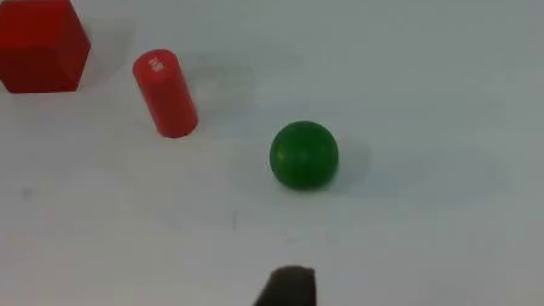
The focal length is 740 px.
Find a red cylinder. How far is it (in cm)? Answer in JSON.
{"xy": [167, 94], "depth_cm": 48.0}
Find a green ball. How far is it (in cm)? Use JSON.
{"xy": [303, 154], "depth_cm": 45.6}
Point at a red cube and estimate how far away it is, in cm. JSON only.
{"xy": [37, 44], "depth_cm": 51.0}
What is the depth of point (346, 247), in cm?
44.9
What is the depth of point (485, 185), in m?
0.473
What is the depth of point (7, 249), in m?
0.462
